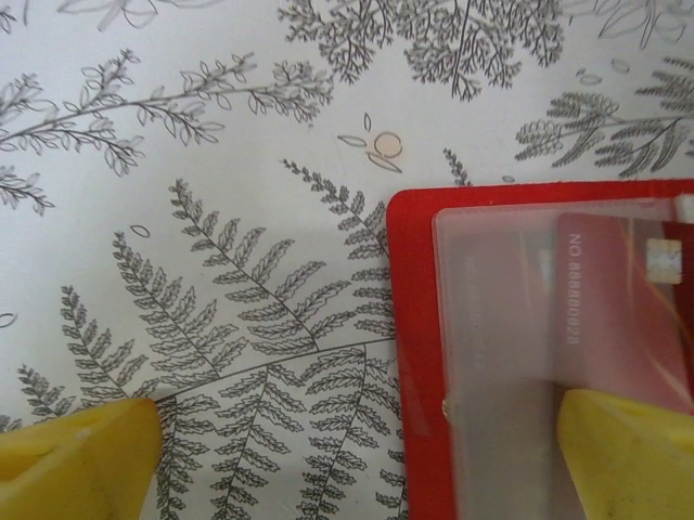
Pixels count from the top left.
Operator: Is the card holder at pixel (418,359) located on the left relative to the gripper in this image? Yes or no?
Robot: No.
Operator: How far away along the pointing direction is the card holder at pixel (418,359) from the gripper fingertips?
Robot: The forward offset of the card holder at pixel (418,359) from the gripper's fingertips along the gripper's axis is 1.3cm.
